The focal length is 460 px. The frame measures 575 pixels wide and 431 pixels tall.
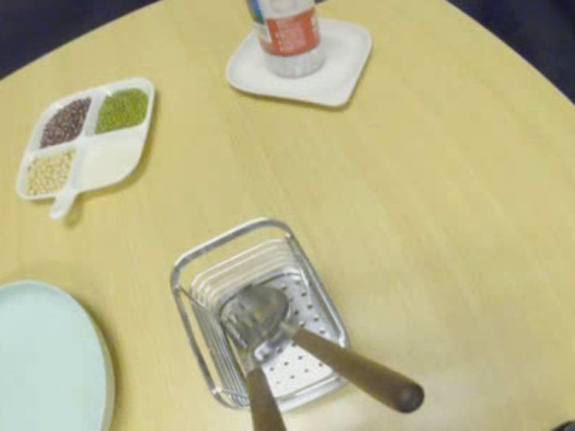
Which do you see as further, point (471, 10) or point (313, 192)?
point (471, 10)

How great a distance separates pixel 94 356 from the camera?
31.5 centimetres

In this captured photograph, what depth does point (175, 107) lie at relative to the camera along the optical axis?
0.46 metres

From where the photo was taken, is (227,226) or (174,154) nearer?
(227,226)

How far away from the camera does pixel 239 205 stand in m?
0.38

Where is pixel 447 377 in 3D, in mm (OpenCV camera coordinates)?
(104, 114, 260)

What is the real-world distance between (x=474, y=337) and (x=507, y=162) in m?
0.17

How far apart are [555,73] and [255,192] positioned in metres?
0.78

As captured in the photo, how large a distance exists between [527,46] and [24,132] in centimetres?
94.7

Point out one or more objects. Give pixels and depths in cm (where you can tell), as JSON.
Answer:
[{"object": "fork", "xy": [266, 418]}, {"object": "plate", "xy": [23, 389], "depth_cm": 31.2}, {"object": "white square coaster", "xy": [338, 77], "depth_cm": 42.1}, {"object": "spoon", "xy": [338, 360]}, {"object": "tabletop", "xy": [501, 218], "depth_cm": 31.6}, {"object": "wire cutlery holder", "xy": [208, 275]}]

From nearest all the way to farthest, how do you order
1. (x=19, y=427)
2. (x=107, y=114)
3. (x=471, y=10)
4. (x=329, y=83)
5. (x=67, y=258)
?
1. (x=19, y=427)
2. (x=67, y=258)
3. (x=329, y=83)
4. (x=107, y=114)
5. (x=471, y=10)

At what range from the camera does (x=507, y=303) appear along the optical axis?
27.9cm

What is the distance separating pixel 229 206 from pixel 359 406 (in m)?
0.21

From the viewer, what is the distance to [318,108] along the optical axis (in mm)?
418

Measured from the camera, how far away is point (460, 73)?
1.345ft

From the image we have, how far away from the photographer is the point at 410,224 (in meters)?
0.33

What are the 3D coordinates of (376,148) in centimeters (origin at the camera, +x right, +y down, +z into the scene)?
(7.5, -6.5, 37.7)

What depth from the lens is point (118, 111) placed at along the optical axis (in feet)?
1.50
